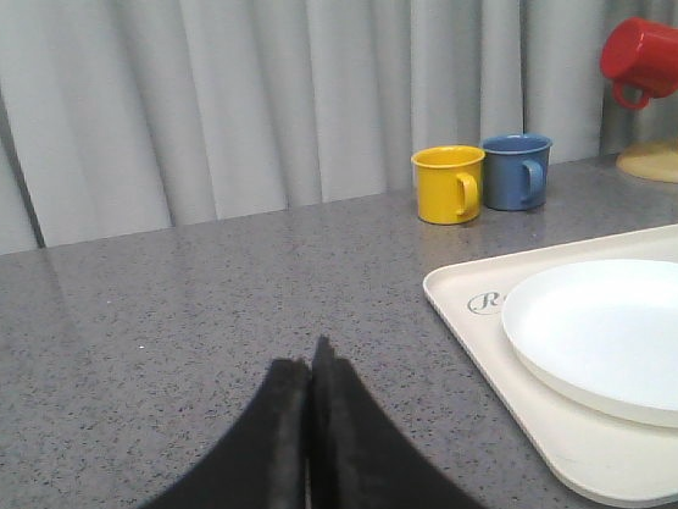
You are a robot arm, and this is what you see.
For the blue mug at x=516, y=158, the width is 0.064 m.
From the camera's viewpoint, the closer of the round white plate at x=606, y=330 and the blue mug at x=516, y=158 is the round white plate.
